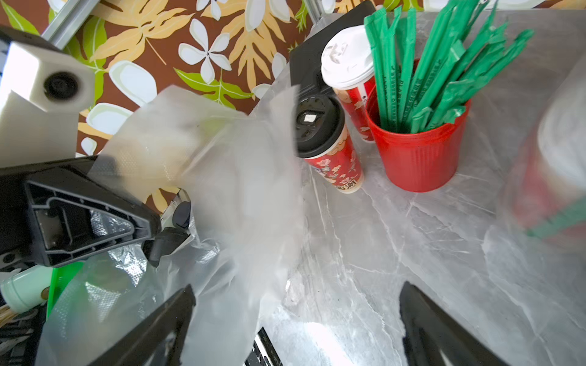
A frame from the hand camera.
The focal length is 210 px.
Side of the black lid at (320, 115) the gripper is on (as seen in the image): left
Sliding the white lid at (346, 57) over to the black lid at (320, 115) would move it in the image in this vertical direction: down.
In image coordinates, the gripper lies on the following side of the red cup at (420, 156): left.
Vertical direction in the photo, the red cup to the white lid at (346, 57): up.
